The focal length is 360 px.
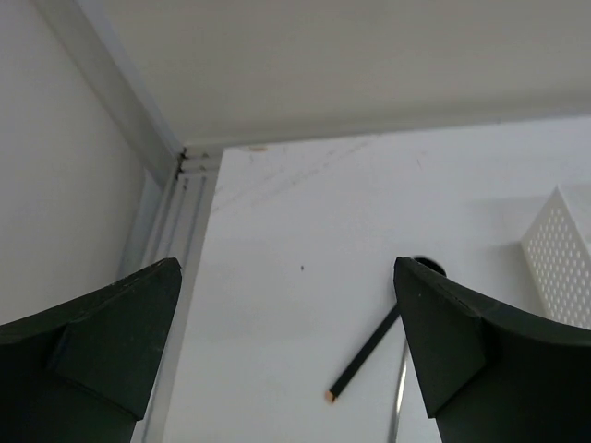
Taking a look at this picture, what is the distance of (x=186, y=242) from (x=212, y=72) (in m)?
0.24

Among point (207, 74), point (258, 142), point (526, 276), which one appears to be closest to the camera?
point (526, 276)

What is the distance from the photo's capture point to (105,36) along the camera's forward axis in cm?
47.9

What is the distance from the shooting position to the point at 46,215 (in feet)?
1.34

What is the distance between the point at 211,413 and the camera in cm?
35.9

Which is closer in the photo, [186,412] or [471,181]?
[186,412]

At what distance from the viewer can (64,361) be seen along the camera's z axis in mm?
78

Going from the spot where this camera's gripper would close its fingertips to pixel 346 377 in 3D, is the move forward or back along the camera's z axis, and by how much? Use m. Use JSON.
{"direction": "forward", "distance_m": 0.201}

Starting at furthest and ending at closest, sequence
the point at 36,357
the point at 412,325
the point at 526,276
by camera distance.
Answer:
1. the point at 526,276
2. the point at 412,325
3. the point at 36,357

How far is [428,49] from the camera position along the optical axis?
470 millimetres

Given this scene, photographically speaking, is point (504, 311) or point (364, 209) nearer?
point (504, 311)

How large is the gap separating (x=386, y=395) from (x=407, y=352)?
0.156 feet

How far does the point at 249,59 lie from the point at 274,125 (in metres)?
0.12

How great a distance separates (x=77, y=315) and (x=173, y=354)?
35.2 cm

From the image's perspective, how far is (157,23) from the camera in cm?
45.0

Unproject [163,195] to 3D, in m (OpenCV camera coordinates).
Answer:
(-0.218, -0.051, 0.584)

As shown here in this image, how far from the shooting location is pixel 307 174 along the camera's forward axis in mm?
522

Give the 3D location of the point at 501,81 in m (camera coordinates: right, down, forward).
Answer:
(0.289, -0.206, 0.507)

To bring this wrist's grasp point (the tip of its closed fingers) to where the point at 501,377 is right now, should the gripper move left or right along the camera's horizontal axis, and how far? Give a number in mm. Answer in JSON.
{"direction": "right", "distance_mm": 47}

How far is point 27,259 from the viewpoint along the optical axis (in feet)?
1.25

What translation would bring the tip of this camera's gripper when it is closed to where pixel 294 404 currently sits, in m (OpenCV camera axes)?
(0.002, 0.158, 0.202)

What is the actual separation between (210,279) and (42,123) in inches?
10.36

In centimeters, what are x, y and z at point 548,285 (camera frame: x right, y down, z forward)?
(24.9, 5.8, 35.5)

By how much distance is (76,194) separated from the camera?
0.46m

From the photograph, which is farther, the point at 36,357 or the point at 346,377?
the point at 346,377

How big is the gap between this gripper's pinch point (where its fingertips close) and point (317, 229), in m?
0.32

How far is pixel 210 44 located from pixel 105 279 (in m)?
0.35
